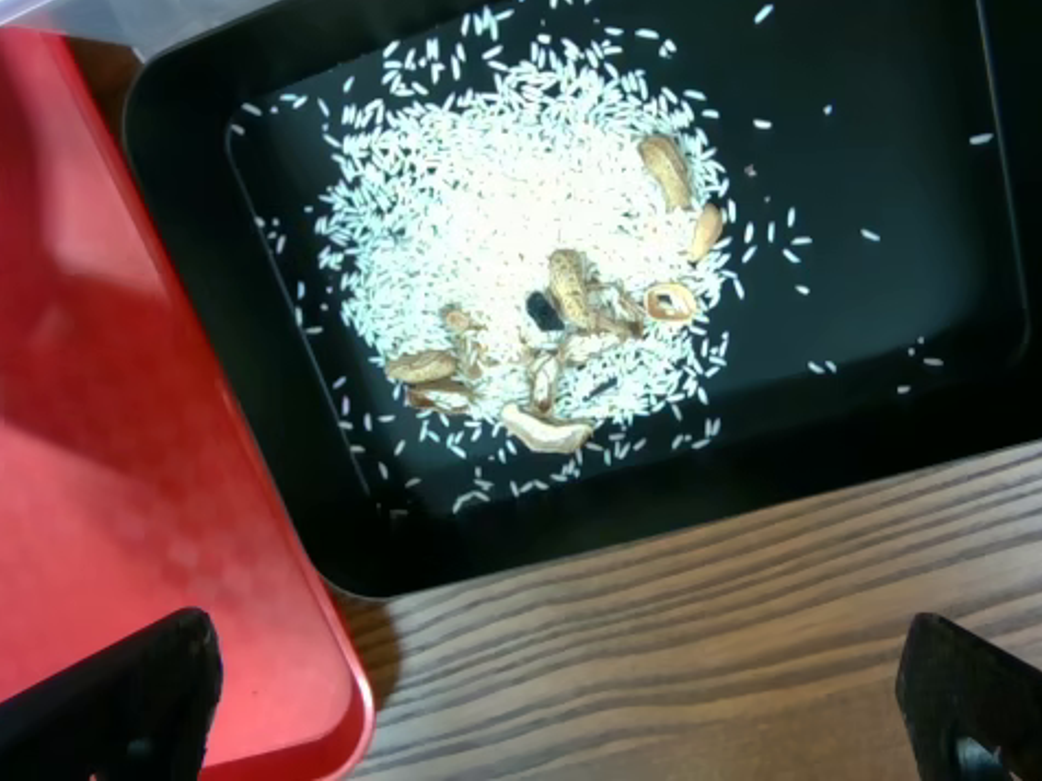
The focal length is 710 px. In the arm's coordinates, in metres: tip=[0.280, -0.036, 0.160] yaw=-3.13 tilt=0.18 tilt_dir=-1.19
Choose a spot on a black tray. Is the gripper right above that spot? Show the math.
Black tray: at (990, 289)
Spot straight below the gripper: (591, 365)
Gap right in the image ~ 0.133 m
Gap up in the image ~ 0.029 m
Image right, in the arm's axes = (cos(yaw), sin(yaw)) = (cos(-3.13), sin(-3.13)) = (-1.000, -0.012)
Image up, in the arm's axes = (-sin(yaw), cos(yaw)) = (0.012, -1.000)
Move = gap right * image right + gap up * image up = 0.133 * (-1.000, -0.012) + 0.029 * (0.012, -1.000) = (-0.133, -0.031) m
New position = tip + move = (0.280, -0.036) + (-0.133, -0.031) = (0.147, -0.067) m
Distance to move = sqrt((-0.133)**2 + (-0.031)**2) = 0.137 m
Lined up (within 0.02 m)? 0.137 >= 0.02, so no
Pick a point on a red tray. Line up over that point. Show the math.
Red tray: at (99, 519)
Spot straight below the gripper: (591, 365)
Gap right in the image ~ -0.205 m
Gap up in the image ~ -0.073 m
Image right, in the arm's axes = (cos(yaw), sin(yaw)) = (cos(-3.13), sin(-3.13)) = (-1.000, -0.012)
Image up, in the arm's axes = (-sin(yaw), cos(yaw)) = (0.012, -1.000)
Move = gap right * image right + gap up * image up = -0.205 * (-1.000, -0.012) + (-0.073) * (0.012, -1.000) = (0.204, 0.075) m
New position = tip + move = (0.280, -0.036) + (0.204, 0.075) = (0.484, 0.039) m
Distance to move = sqrt(0.204**2 + 0.075**2) = 0.217 m
Lined up before the move (within 0.02 m)? 0.217 >= 0.02, so no
